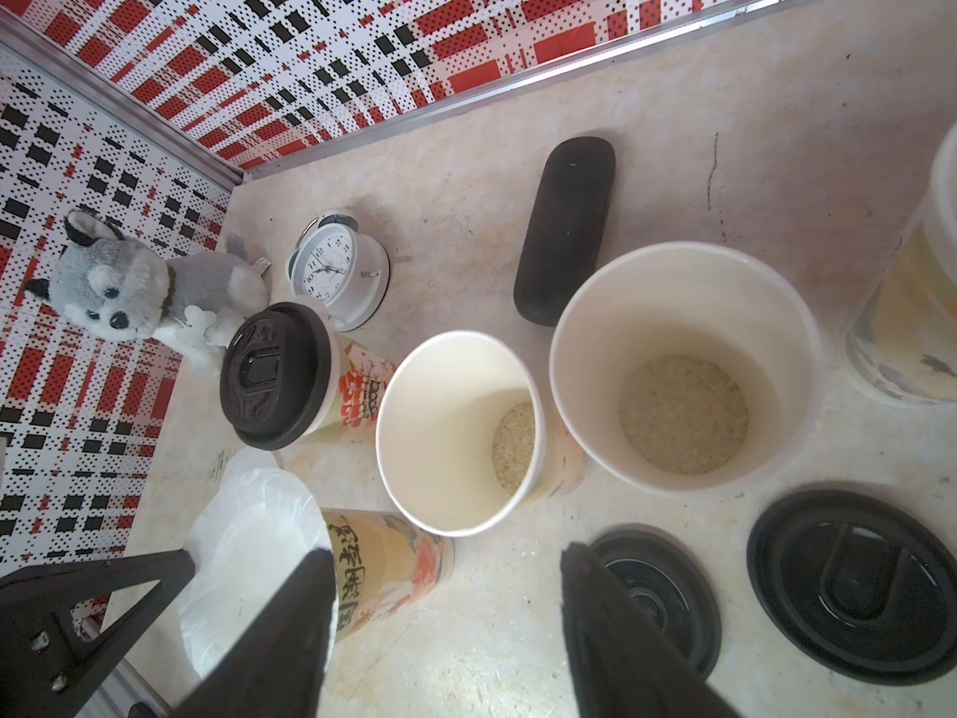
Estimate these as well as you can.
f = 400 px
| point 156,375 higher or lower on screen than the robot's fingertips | higher |
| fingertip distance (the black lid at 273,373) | 19.6 cm |
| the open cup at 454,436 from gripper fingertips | 16.8 cm |
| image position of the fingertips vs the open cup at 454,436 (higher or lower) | lower |
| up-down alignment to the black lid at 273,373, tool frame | down 3.7 cm |
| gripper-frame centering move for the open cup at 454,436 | right 0.6 cm; down 7.5 cm |
